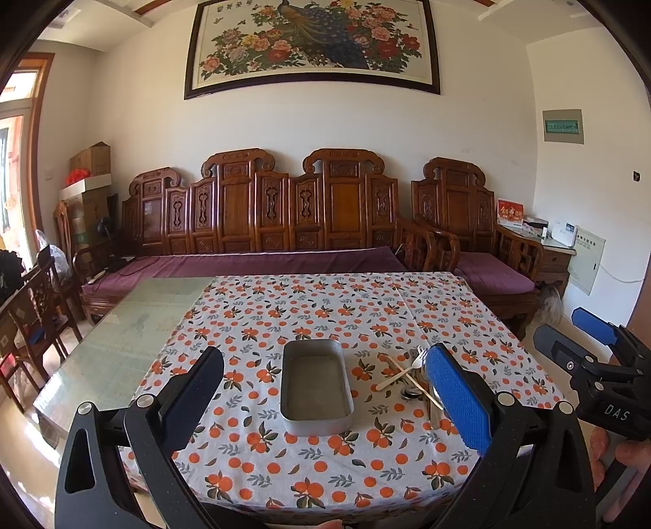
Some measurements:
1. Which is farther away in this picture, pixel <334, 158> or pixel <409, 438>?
pixel <334, 158>
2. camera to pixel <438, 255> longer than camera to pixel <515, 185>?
no
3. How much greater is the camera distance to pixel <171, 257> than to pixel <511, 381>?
1.08 meters
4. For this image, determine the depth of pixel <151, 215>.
1.52 meters
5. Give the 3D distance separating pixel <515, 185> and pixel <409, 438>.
2.11 meters
